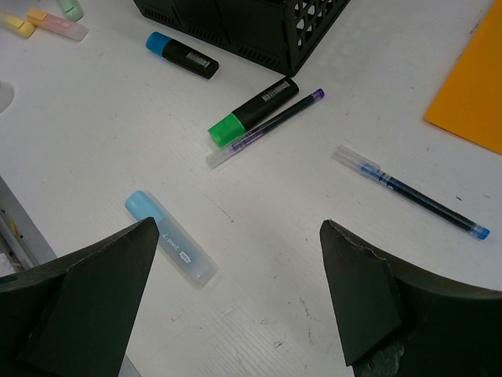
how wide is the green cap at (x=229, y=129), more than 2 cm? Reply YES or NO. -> YES
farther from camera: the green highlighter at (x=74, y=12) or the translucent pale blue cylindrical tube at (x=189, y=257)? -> The green highlighter lies farther out.
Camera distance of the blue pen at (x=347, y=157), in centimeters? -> Estimated at 29.5 cm.
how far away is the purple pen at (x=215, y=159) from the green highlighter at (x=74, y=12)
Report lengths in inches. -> Roughly 13.9 in.
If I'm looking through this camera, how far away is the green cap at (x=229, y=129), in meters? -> 0.318 m from the camera.
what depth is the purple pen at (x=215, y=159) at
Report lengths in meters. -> Close to 0.326 m.
